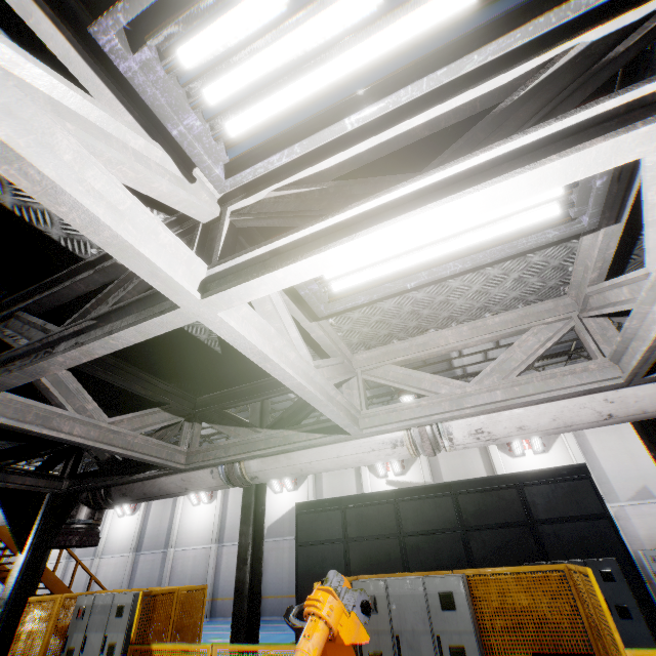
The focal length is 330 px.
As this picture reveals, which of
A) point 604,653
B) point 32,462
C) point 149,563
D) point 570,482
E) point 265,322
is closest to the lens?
point 265,322

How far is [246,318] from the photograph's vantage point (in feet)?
5.52

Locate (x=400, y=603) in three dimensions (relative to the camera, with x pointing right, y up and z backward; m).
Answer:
(1.31, -4.98, -5.93)

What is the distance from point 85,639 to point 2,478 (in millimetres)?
7775

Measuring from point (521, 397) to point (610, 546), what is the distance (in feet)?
34.0

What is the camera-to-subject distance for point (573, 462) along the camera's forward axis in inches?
699

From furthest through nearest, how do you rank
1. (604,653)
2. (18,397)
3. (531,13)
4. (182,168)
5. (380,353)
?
(604,653), (380,353), (18,397), (182,168), (531,13)

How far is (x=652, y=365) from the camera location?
228 centimetres

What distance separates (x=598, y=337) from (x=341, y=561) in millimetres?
11992

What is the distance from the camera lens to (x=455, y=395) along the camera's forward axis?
2.69m

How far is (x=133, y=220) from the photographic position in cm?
118

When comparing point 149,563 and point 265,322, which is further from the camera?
point 149,563

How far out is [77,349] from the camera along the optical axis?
1563 millimetres

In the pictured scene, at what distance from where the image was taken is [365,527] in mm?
11555

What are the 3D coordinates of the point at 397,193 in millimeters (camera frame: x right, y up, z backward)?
(248, 484, -1177)

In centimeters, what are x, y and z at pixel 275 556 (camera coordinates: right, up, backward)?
(-348, -1505, -2164)

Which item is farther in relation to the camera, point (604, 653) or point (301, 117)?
point (604, 653)

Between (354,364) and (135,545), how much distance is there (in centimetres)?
3267

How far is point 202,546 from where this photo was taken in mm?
24094

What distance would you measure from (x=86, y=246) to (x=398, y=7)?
2.08m

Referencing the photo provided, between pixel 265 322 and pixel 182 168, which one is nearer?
pixel 182 168

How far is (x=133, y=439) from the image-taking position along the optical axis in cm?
306

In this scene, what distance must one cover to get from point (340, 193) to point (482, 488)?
474 inches
